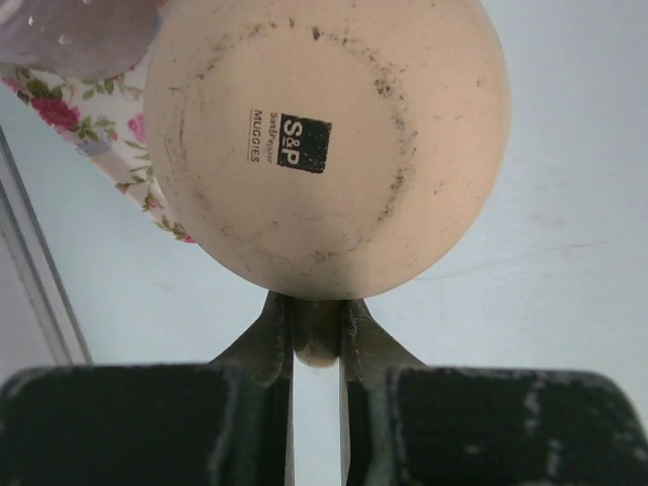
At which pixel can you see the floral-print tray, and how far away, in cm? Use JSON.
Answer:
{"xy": [71, 106], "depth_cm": 24.8}

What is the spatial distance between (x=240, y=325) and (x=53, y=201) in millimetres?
156

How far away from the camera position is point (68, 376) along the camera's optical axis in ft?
0.112

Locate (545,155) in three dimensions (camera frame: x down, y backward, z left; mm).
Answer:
(-61, -262, -145)

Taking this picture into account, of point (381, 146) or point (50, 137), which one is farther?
point (50, 137)

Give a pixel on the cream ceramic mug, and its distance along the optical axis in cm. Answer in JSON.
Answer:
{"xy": [324, 142], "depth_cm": 8.3}

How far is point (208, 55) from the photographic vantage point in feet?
0.263

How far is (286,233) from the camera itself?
94mm

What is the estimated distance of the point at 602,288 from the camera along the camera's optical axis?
292 mm

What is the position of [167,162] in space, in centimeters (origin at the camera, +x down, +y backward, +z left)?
(-2.0, -9.3, 3.8)

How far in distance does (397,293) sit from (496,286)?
0.241ft

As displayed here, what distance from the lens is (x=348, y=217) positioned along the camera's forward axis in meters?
0.089

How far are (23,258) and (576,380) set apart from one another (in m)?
0.410

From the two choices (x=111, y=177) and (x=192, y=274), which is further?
(x=192, y=274)

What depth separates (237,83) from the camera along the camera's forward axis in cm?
8.1

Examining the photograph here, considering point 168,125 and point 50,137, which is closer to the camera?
point 168,125

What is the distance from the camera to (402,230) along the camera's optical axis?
9.1cm

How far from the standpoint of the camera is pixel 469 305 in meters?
0.296

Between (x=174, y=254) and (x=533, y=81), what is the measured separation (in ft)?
0.871
